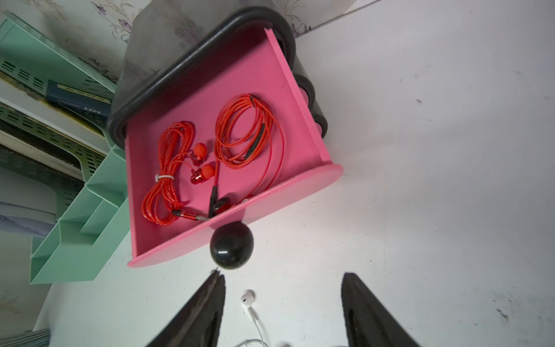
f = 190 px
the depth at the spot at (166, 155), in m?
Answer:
The depth is 0.20 m.
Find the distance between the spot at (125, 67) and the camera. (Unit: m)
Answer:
Roughly 0.21 m.
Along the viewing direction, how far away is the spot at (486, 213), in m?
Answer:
I'd estimate 0.18 m.
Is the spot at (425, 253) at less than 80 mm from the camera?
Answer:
No
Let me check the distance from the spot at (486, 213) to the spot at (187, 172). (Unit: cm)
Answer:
Approximately 29 cm.
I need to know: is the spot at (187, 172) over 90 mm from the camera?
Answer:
Yes
